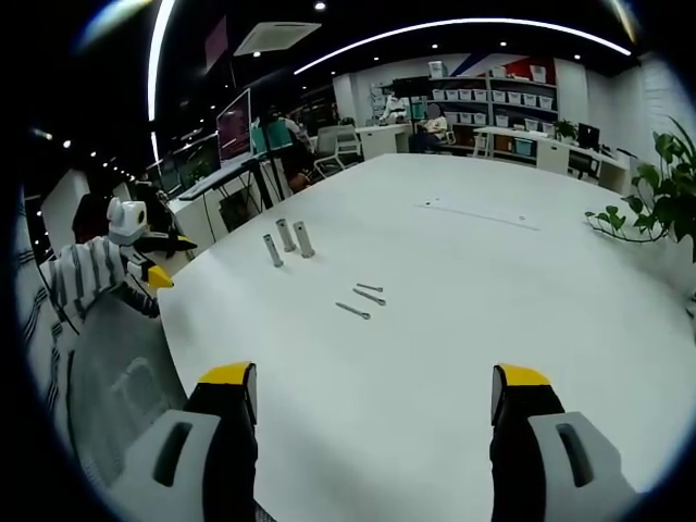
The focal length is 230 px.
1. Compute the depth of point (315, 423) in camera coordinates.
17.7 centimeters
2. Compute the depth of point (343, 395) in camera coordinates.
20.0 centimeters
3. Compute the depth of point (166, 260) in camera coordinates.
265.8 centimeters
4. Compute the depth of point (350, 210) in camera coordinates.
55.1 centimeters
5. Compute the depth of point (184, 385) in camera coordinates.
21.4 centimeters
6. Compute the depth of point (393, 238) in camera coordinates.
41.4 centimeters
